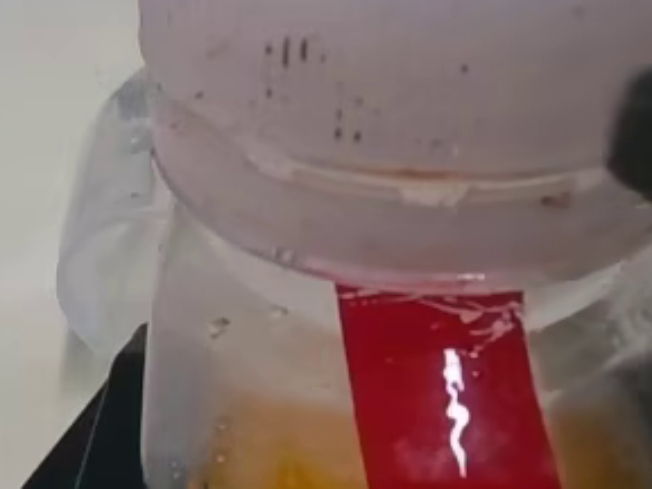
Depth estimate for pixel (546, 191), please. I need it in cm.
around 5.6 centimetres

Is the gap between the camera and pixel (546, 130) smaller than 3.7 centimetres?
no

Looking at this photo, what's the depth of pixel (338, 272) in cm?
around 5.7 centimetres

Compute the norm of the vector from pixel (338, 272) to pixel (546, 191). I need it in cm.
around 1.4 centimetres

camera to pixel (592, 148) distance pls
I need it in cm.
around 5.5 centimetres

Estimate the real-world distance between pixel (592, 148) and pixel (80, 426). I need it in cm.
around 4.4 centimetres

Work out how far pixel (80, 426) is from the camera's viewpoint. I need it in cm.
around 7.0 centimetres

